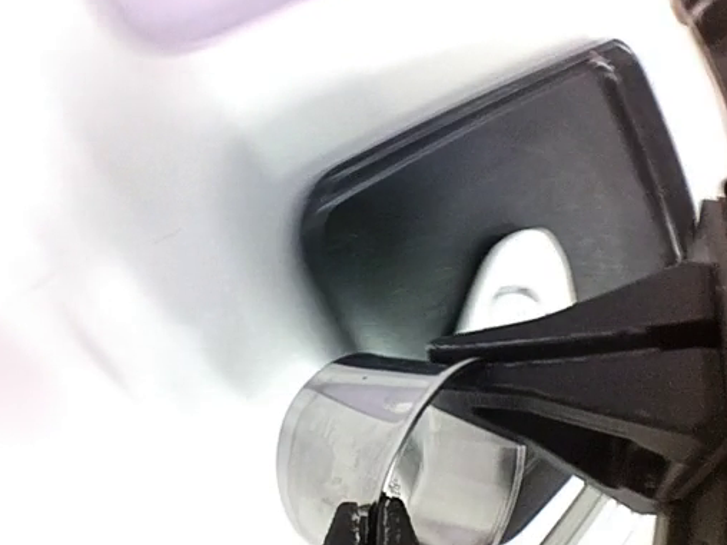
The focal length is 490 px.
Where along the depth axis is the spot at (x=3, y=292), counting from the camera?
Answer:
about 17.0 cm
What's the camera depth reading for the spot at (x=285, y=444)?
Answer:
about 13.2 cm
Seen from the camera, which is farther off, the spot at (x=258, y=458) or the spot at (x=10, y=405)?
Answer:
the spot at (x=258, y=458)
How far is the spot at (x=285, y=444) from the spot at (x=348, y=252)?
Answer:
about 12.6 cm
